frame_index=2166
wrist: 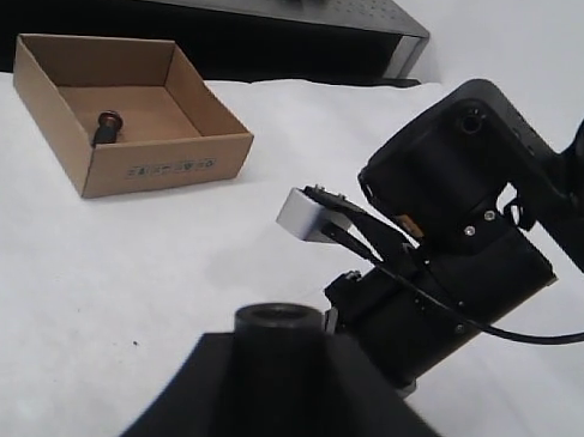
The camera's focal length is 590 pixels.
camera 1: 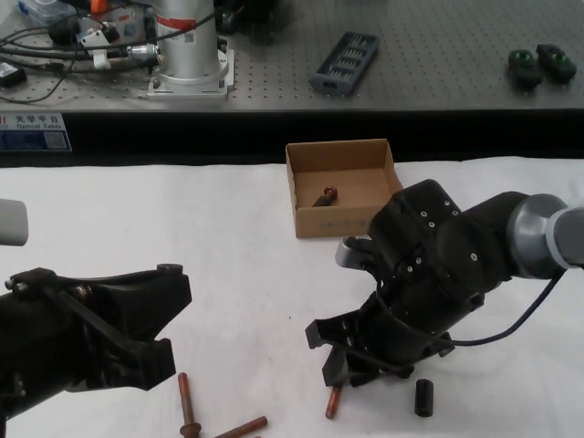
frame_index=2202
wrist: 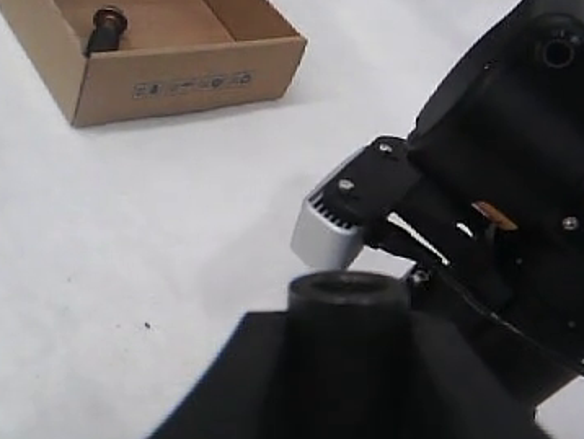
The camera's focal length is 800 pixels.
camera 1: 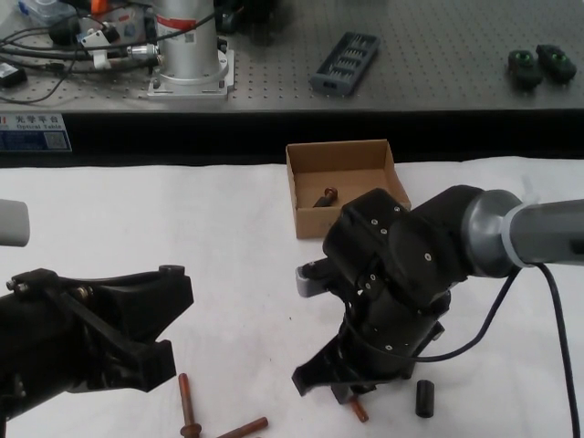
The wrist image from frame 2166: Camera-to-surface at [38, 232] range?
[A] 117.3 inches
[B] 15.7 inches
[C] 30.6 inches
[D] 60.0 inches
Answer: [B] 15.7 inches
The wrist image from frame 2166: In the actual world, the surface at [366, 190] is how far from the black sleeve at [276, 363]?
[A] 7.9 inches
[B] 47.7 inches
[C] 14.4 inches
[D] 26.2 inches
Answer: [A] 7.9 inches
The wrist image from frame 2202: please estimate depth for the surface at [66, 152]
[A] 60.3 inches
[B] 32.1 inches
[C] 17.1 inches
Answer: [C] 17.1 inches
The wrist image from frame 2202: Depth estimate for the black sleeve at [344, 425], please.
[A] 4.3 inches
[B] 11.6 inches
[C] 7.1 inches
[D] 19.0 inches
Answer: [A] 4.3 inches
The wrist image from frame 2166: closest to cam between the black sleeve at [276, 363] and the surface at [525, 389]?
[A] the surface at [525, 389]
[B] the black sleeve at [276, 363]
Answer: [B] the black sleeve at [276, 363]
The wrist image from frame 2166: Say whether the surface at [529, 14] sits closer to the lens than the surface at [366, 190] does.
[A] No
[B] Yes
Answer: [A] No
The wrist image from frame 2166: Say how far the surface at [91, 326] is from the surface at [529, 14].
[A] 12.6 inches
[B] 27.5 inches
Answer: [B] 27.5 inches
